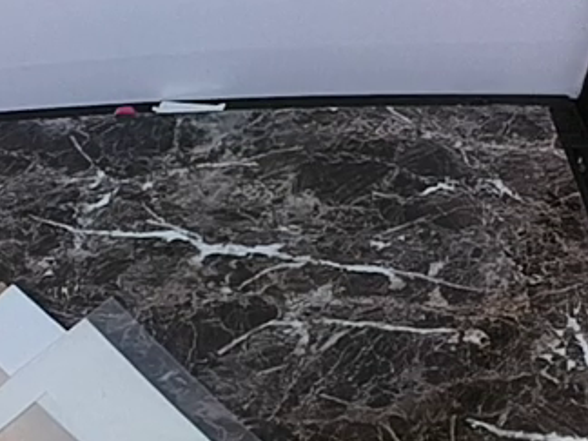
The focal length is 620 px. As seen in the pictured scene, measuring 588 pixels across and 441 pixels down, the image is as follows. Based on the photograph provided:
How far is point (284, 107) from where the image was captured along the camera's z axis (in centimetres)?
51.5

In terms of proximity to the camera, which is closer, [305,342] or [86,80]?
[305,342]

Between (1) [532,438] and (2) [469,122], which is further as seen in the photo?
(2) [469,122]

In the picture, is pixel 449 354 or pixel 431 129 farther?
pixel 431 129

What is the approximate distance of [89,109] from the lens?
0.527 m

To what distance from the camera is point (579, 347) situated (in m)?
0.363

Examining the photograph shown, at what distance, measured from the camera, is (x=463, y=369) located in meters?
0.360

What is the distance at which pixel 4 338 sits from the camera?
376 mm

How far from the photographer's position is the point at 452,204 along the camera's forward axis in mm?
442

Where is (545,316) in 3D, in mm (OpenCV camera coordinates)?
(163, 63, 379)

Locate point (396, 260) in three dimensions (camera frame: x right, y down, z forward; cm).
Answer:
(6.9, 2.7, 41.3)

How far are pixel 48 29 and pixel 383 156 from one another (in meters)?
0.302

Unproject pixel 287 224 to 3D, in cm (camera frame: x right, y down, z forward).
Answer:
(-0.4, 0.3, 43.6)

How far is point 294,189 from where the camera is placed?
45.6cm

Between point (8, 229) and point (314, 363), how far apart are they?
255 mm

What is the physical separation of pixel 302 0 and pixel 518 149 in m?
0.209

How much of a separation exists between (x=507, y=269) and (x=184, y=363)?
0.721ft

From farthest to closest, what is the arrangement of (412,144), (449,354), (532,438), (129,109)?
(129,109)
(412,144)
(449,354)
(532,438)

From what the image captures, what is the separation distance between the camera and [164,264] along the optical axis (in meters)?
0.419

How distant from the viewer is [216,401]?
35.3 cm

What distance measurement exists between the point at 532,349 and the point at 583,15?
295 mm

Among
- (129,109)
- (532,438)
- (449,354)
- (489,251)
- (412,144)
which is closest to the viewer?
(532,438)
